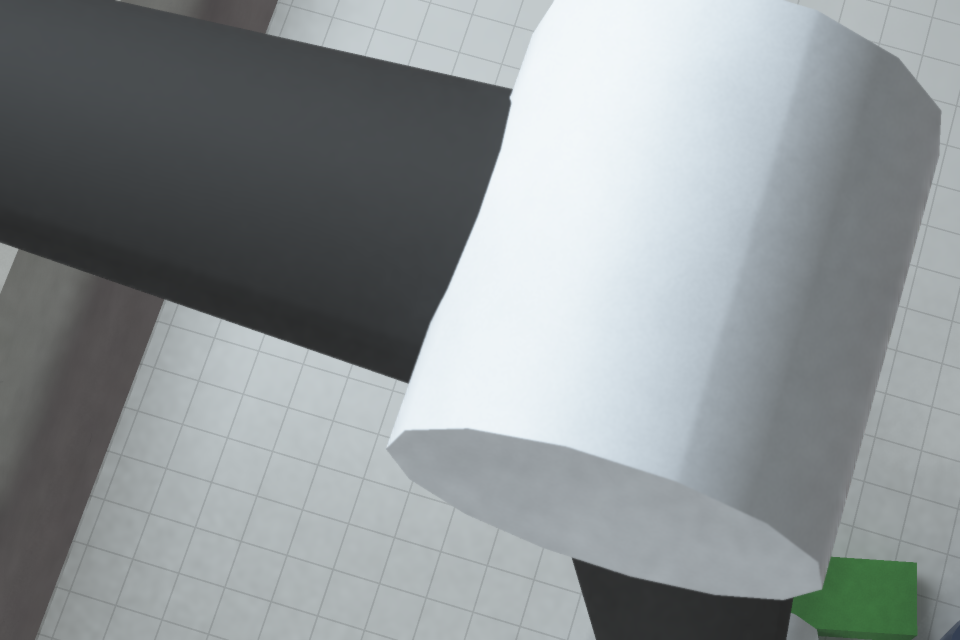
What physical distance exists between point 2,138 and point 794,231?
0.214 metres

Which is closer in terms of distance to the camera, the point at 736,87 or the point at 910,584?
the point at 736,87

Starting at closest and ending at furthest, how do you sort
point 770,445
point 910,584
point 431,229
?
point 770,445 < point 431,229 < point 910,584

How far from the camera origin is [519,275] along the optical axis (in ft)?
1.205

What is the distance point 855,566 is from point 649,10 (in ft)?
2.309

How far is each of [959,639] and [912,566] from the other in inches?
1.98

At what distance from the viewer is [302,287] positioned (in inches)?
16.69

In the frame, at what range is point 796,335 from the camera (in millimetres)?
362

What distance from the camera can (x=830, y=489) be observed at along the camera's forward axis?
1.211 feet

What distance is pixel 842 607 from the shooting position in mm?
1028

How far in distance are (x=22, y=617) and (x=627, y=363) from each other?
892 mm

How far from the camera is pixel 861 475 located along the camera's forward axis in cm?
107.5

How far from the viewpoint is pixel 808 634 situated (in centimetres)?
88.6

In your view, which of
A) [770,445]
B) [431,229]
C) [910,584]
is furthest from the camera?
[910,584]

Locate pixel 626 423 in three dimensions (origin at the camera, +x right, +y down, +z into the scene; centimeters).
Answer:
(2.7, 1.9, 34.9)

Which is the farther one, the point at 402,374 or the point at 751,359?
the point at 402,374

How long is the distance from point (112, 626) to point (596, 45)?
735 millimetres

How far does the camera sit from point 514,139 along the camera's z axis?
39.2 cm

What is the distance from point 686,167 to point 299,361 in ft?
2.448

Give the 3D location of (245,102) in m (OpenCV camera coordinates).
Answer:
(-0.054, -0.050, 0.437)

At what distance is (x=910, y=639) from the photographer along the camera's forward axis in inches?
40.80

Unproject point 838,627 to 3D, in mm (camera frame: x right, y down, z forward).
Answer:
(194, 166, 1025)

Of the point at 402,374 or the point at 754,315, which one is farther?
the point at 402,374
